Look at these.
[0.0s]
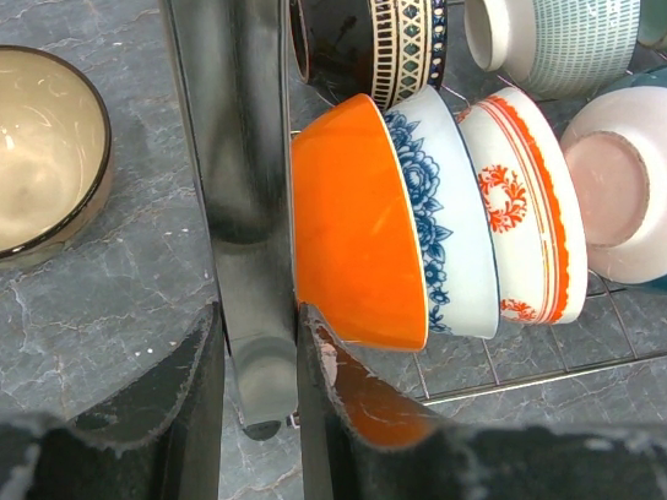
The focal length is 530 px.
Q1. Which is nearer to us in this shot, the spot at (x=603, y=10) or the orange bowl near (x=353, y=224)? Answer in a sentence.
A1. Comparing how far the spot at (x=603, y=10) and the orange bowl near (x=353, y=224) are from the camera, the nearer is the orange bowl near (x=353, y=224).

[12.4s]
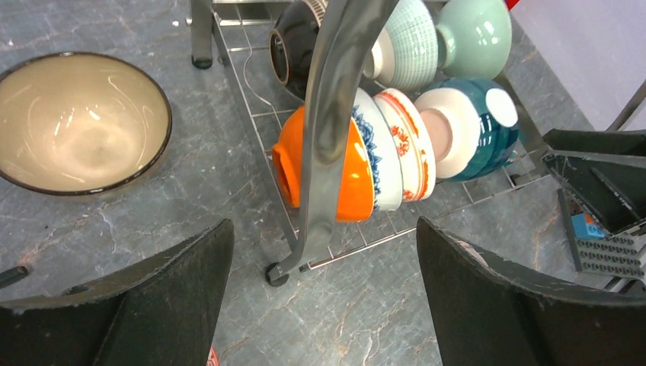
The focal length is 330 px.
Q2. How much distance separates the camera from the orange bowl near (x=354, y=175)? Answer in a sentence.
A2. The camera is separated from the orange bowl near (x=354, y=175) by 243 millimetres.

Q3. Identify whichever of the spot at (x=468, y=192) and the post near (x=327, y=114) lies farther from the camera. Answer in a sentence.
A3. Between the post near (x=327, y=114) and the spot at (x=468, y=192), the one that lies farther from the camera is the spot at (x=468, y=192).

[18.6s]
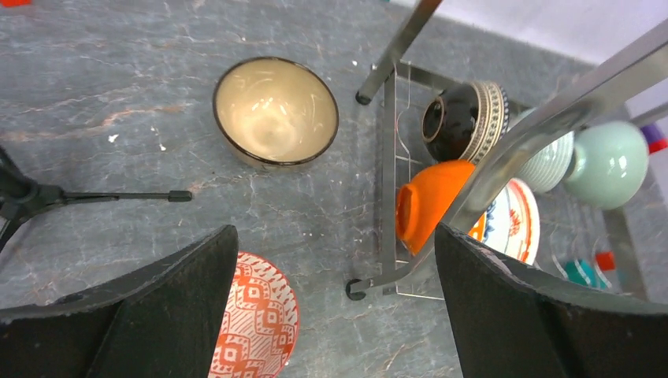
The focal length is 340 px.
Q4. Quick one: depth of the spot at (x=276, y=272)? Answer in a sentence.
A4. The spot at (x=276, y=272) has a depth from the camera of 304 millimetres.

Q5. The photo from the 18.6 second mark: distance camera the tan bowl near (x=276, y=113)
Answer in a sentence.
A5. The distance between the lens and the tan bowl near (x=276, y=113) is 404 millimetres.

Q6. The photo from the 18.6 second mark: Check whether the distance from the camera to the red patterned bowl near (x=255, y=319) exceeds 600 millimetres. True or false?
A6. False

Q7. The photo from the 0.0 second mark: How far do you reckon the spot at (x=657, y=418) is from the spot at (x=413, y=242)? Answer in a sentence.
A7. Between the spot at (x=657, y=418) and the spot at (x=413, y=242), the distance is 238 millimetres.

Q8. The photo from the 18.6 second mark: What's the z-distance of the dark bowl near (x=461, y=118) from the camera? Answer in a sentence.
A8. The dark bowl near (x=461, y=118) appears at a camera distance of 362 millimetres.

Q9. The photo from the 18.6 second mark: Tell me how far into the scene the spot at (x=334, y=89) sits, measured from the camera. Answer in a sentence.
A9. The distance between the lens and the spot at (x=334, y=89) is 469 millimetres.

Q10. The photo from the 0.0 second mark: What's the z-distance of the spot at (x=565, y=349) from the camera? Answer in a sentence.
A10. The camera sees the spot at (x=565, y=349) at a depth of 339 millimetres.

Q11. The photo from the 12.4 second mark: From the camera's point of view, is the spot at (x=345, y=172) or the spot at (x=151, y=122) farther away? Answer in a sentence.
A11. When the spot at (x=151, y=122) and the spot at (x=345, y=172) are compared by camera distance, the farther is the spot at (x=151, y=122).

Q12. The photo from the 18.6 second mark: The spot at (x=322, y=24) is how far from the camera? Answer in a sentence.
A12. The z-distance from the camera to the spot at (x=322, y=24) is 504 millimetres.

